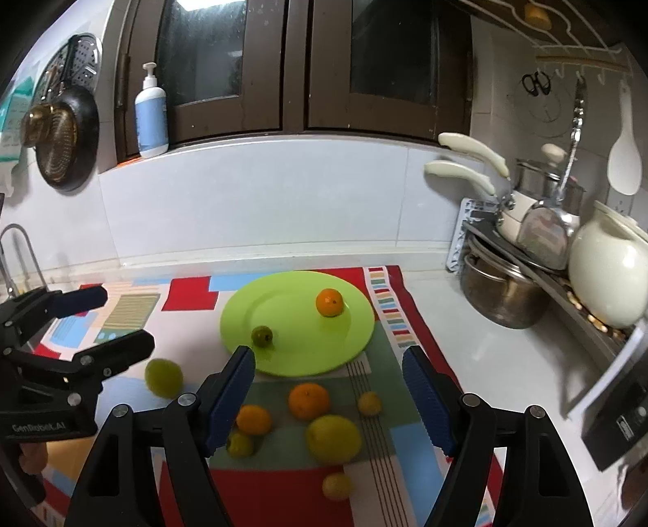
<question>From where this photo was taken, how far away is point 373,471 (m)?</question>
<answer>0.176 m</answer>
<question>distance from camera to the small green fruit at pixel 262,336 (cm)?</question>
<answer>30.3 cm</answer>
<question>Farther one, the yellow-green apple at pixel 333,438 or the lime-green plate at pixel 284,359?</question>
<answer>the lime-green plate</answer>
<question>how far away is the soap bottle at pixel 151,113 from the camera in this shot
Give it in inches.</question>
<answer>12.0 in</answer>
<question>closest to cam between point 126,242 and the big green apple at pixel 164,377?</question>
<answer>the big green apple at pixel 164,377</answer>
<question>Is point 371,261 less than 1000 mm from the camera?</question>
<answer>yep</answer>
